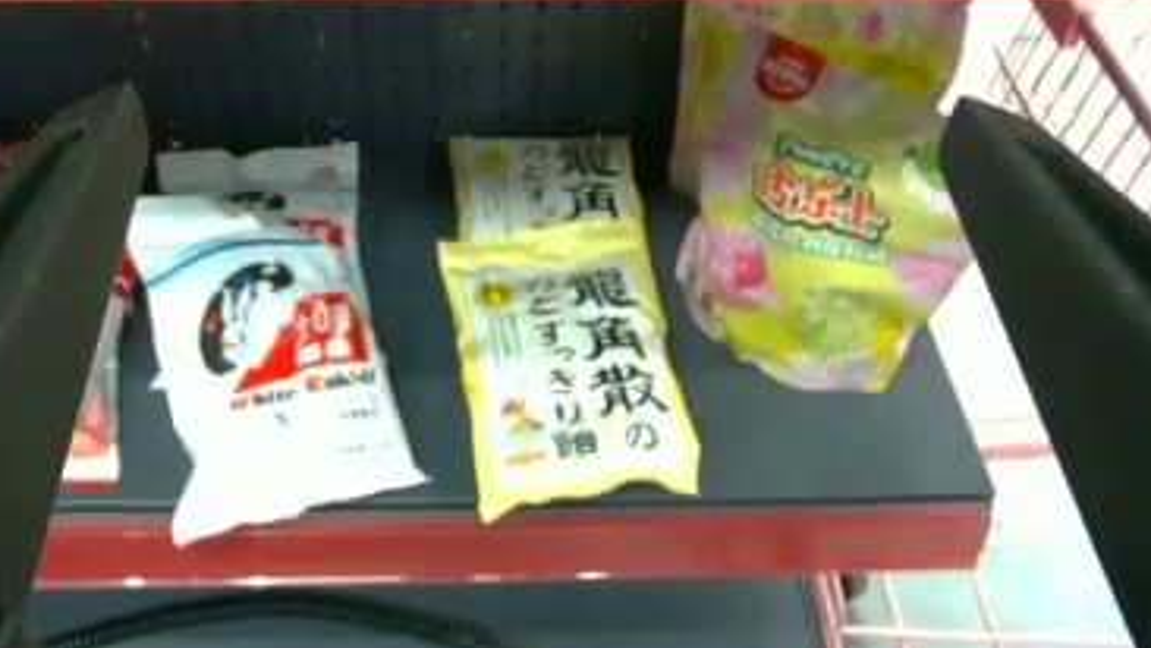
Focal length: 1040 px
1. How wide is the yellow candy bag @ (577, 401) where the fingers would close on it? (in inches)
4.6 inches or so.
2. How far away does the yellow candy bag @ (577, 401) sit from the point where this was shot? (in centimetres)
56.8 centimetres from the camera.
